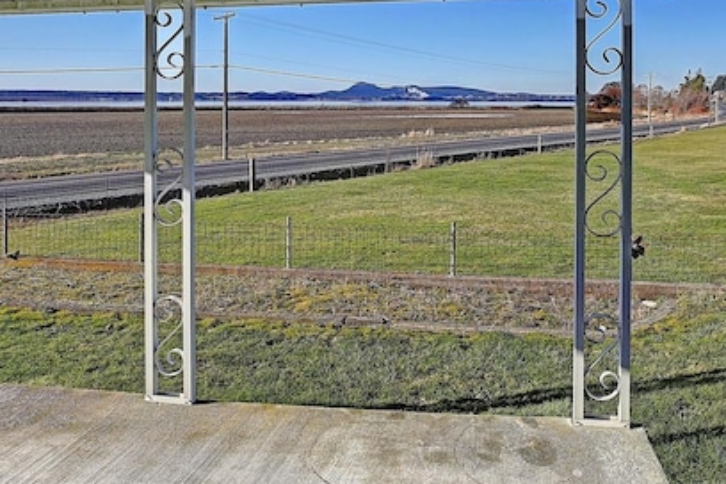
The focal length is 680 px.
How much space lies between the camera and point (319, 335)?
4440 millimetres

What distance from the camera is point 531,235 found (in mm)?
8513

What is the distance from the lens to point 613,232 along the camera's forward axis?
7.31 ft

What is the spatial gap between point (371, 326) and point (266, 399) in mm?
1097

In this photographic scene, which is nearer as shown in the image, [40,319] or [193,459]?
[193,459]

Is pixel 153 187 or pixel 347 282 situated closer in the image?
pixel 153 187

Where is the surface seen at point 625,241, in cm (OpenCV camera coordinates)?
(84, 0, 215)

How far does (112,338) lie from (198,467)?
8.62ft

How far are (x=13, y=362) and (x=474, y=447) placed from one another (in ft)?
9.99

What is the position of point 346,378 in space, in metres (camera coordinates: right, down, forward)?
(-0.09, 0.74, 3.80)

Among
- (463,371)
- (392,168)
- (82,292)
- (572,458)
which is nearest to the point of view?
(572,458)

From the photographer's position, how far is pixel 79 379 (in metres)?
3.80

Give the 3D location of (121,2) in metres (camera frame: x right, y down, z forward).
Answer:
(-0.93, -0.93, 2.67)

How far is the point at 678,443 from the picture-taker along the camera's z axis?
9.73 ft

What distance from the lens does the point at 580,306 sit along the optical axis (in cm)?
224

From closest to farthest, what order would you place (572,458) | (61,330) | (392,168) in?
(572,458) → (61,330) → (392,168)

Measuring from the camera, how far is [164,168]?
99.4 inches

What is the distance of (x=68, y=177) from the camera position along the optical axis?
556 inches

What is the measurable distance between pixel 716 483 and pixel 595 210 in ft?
3.96

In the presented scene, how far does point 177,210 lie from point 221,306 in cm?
263

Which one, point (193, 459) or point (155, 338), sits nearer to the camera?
point (193, 459)

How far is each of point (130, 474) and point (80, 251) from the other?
5478mm

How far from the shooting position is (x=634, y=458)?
6.57ft
